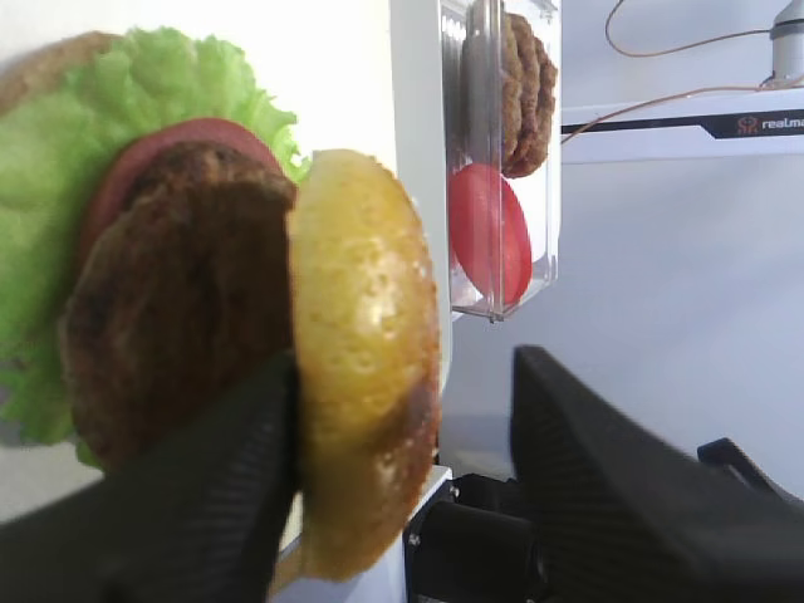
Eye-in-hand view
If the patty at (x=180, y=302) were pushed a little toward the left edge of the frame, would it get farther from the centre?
Yes

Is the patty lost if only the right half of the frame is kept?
Yes

